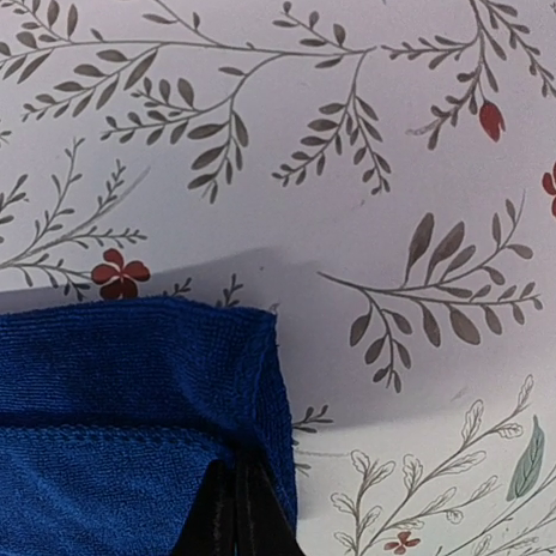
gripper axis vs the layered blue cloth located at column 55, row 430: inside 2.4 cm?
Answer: No
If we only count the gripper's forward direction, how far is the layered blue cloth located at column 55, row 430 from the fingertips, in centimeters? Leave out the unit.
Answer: 1.4
